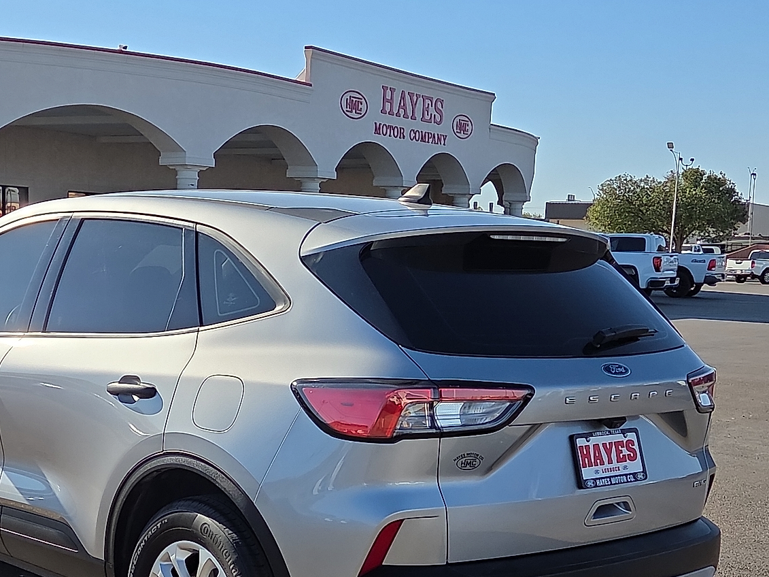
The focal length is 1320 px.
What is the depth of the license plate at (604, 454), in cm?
378.6
